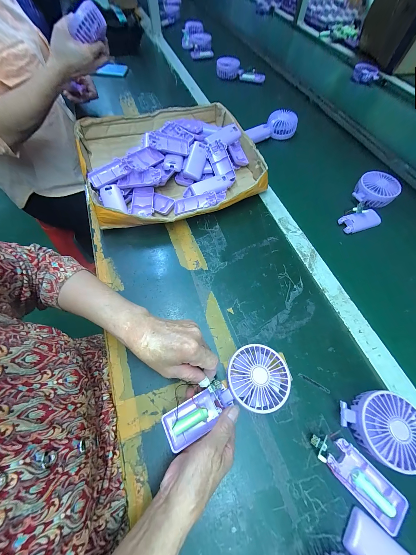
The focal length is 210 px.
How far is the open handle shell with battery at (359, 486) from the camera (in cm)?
27.4
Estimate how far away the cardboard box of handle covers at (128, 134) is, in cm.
52.2
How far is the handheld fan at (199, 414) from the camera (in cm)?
29.1
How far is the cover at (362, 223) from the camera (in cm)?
47.9
